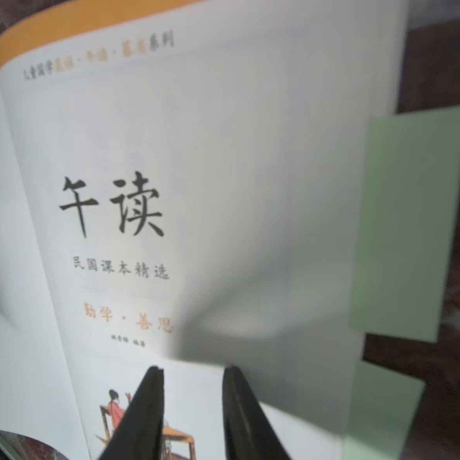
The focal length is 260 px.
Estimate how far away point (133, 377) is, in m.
0.131
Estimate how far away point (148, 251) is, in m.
0.101
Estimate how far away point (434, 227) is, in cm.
6.0
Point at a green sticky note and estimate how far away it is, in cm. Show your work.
Location: (417, 143)
Edges: (390, 335), (422, 111)
Apparent size = sqrt((422 - 390)^2 + (335 - 111)^2) = 226 px
Physical size ≈ 5.2 cm
Distance = focal length * physical size / apparent size = 260 * 5.2 / 226 = 6.0 cm
